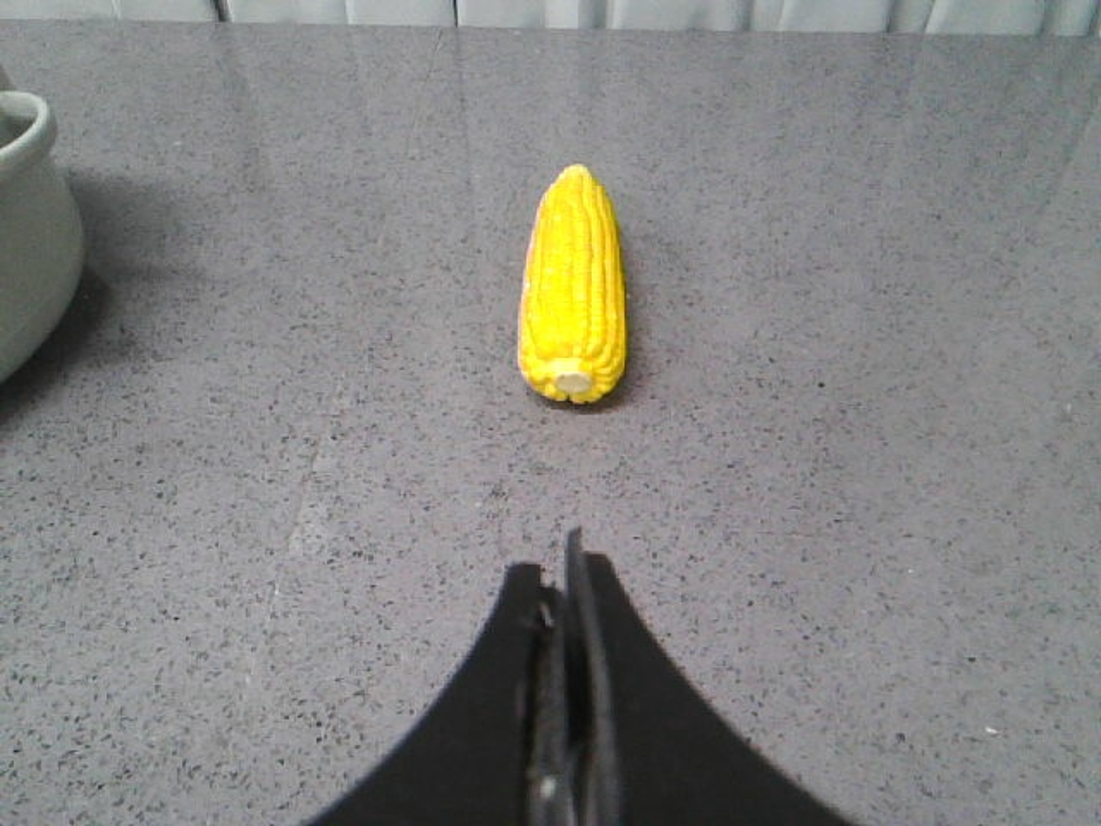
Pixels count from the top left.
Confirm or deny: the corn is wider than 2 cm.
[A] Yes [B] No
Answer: [A]
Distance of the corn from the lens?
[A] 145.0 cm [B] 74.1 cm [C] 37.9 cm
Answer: [C]
